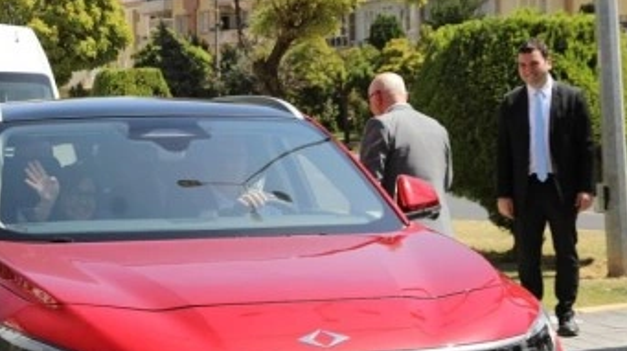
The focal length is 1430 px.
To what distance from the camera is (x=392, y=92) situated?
882 centimetres

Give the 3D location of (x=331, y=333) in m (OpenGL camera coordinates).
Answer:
(0.05, -0.44, -4.01)

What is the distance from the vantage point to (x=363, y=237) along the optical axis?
508 cm

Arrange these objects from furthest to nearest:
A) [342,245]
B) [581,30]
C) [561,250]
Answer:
[581,30], [561,250], [342,245]

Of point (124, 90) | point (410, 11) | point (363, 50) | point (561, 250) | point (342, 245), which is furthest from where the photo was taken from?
point (410, 11)

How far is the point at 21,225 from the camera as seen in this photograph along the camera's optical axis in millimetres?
5079

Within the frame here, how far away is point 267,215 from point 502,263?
9.18 metres

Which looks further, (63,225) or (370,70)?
(370,70)

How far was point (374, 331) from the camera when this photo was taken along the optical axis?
13.3 feet

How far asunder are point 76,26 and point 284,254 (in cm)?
6977

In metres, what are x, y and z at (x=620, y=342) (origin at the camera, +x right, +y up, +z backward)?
(1.90, -1.04, -9.12)

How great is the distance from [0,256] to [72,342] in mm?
806

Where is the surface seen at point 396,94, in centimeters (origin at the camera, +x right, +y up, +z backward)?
(50, 50, -883)

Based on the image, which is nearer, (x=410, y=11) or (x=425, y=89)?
(x=425, y=89)

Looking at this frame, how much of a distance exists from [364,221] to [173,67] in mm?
62118

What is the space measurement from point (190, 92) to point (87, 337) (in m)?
62.3

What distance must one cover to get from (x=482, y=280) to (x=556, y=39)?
31.1 ft

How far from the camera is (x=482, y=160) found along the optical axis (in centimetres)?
1377

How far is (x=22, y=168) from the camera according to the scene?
539cm

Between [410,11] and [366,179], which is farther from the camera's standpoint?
[410,11]

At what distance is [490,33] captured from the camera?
13943mm

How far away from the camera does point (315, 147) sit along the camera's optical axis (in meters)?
5.85

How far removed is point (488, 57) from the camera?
13.8m
